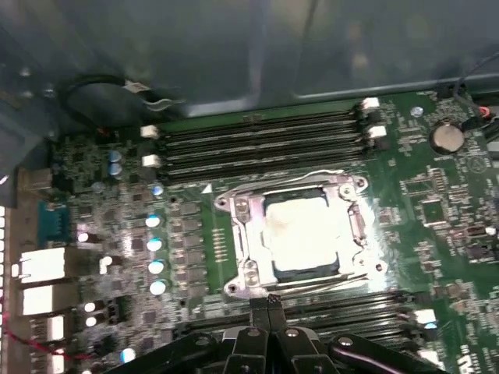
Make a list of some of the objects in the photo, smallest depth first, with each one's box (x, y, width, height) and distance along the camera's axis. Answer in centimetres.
black cable: [57, 75, 69, 58]; 16.1 cm
red cable: [3, 313, 88, 48]; 17.2 cm
black RAM slot: [376, 334, 45, 18]; 18.3 cm
black RAM slot: [315, 326, 91, 15]; 18.5 cm
black RAM slot: [295, 312, 103, 18]; 18.8 cm
black RAM slot: [288, 305, 113, 23]; 18.9 cm
black RAM slot: [188, 291, 217, 38]; 19.1 cm
silver CPU socket: [214, 170, 154, 128]; 19.5 cm
teal connector port: [37, 201, 33, 48]; 19.6 cm
red cable: [480, 107, 11, 11]; 20.1 cm
black cable: [453, 51, 46, 64]; 20.3 cm
green motherboard: [52, 91, 447, 282]; 20.6 cm
black RAM slot: [159, 150, 204, 34]; 20.8 cm
black RAM slot: [167, 139, 196, 32]; 20.9 cm
black RAM slot: [165, 129, 197, 29]; 21.3 cm
black RAM slot: [168, 145, 195, 31]; 21.3 cm
black RAM slot: [164, 111, 190, 32]; 21.4 cm
black RAM slot: [165, 122, 194, 31]; 21.4 cm

